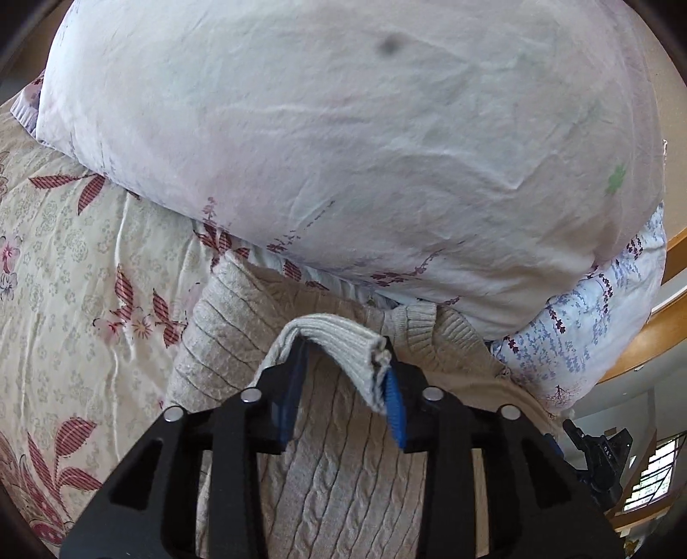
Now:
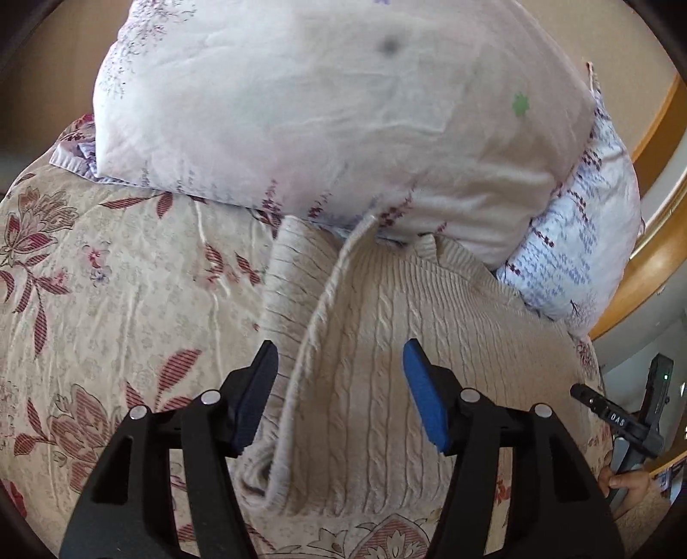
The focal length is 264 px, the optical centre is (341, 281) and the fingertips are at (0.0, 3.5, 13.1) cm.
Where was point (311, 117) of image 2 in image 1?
[283, 101]
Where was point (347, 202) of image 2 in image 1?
[323, 252]
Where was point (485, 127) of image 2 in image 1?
[568, 199]
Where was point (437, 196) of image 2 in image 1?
[460, 271]
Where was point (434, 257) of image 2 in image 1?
[429, 330]
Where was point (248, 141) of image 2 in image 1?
[174, 129]
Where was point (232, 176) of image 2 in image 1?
[156, 178]
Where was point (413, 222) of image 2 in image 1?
[416, 289]
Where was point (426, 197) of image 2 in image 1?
[446, 270]
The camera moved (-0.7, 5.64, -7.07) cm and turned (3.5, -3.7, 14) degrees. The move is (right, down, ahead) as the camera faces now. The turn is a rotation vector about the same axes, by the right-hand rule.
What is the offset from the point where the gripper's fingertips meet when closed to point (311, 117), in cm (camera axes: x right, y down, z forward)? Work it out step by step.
In image 1: (283, 101)
Lens distortion: too large to triangulate
Estimated depth ≈ 14.2 cm
Right of the camera ≈ -1.9 cm
Down from the camera ≈ -10.3 cm
Offset = (right, down, depth) − fingertips = (-1.9, -10.3, 14.2) − (0.0, 3.5, 13.1) = (-1.9, -13.8, 1.1) cm
Between the fingers? no
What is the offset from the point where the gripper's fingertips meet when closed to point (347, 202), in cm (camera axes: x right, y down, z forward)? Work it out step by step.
In image 1: (323, 252)
Lens distortion: small
Corrected for the turn = (323, 252) rotated by (-3.5, 3.7, -14) degrees = (335, 271)
Disparity in y = 271 − 202 = 69 px
Pixels from centre = 271 − 281 = -10 px
Depth = (focal length × move down − pixels from centre × move ahead) / disparity = (264 × 5.64 − (-10) × (-7.07)) / 69 = (1488.96 − 70.7) / 69 = 1418.26 / 69 = 20.6 cm
Right of the camera = (x − centre x) × depth / focal length = (347 − 341) × 20.6 / 264 = 0.5 cm
Down from the camera = (y − centre y) × depth / focal length = (202 − 281) × 20.6 / 264 = -6.2 cm
Offset = (right, down, depth) − fingertips = (0.5, -6.2, 20.6) − (0.0, 3.5, 13.1) = (0.5, -9.7, 7.5) cm
Between the fingers? no
